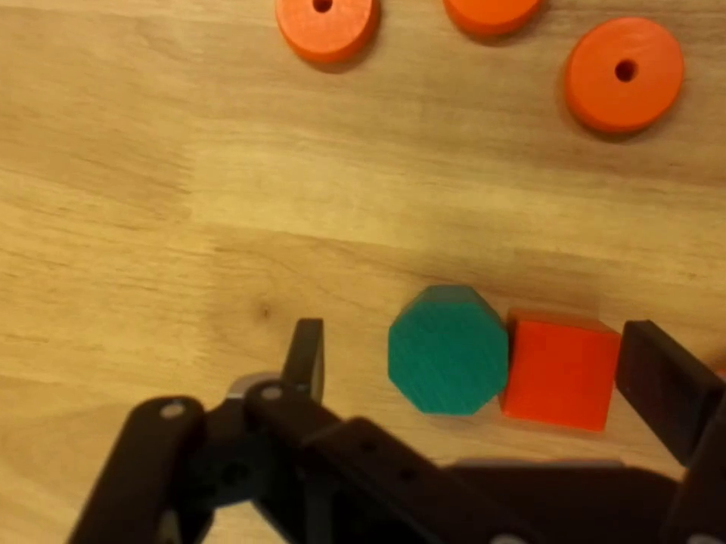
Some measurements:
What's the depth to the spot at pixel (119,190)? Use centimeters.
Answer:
Looks like 22.3 centimeters.
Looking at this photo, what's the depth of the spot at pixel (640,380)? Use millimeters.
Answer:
About 147 millimeters from the camera.
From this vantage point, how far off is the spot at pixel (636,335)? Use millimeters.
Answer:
Close to 150 millimeters.
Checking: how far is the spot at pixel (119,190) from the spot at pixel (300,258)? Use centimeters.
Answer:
Somewhere around 7.9 centimeters.
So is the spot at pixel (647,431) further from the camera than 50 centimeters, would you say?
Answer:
No.
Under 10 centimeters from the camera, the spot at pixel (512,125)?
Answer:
No.
